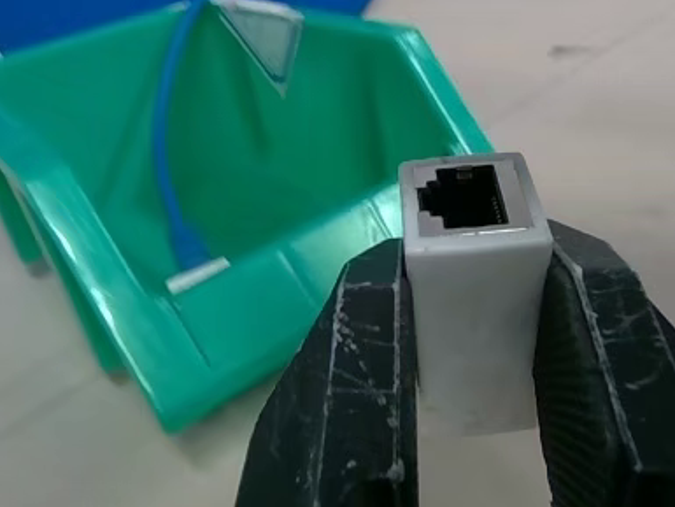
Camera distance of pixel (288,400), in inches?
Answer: approx. 2.6in
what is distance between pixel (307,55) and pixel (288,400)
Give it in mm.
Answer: approx. 189mm
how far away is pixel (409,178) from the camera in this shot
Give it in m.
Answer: approx. 0.090m
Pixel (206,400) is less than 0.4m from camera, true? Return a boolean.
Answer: true
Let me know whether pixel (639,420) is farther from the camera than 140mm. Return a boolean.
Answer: false
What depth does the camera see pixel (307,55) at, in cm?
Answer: approx. 23.6cm
